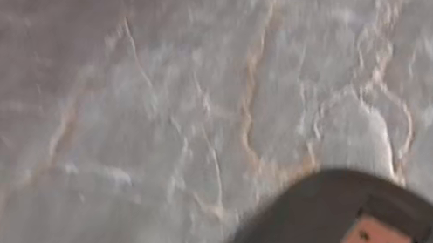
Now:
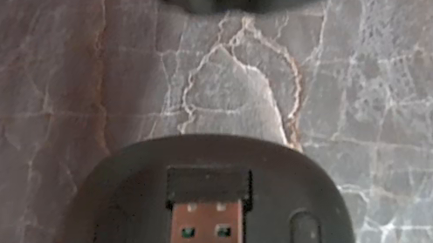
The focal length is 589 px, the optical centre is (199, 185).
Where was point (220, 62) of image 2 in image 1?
[349, 101]
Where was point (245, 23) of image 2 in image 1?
[375, 77]
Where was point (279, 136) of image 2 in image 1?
[388, 168]
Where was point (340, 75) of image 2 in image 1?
out of view
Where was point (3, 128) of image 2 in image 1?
[170, 112]
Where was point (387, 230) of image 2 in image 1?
out of view
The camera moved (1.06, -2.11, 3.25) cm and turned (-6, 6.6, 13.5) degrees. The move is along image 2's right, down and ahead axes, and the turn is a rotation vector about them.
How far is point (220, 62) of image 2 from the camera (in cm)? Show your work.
Same point in image 1: (349, 101)
Lens distortion: small, but non-square pixels can throw off triangulation
Depth by eye: about 14.2 cm
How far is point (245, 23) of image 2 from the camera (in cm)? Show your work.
Same point in image 1: (375, 77)
Lens distortion: small, but non-square pixels can throw off triangulation
Depth by eye: about 14.7 cm
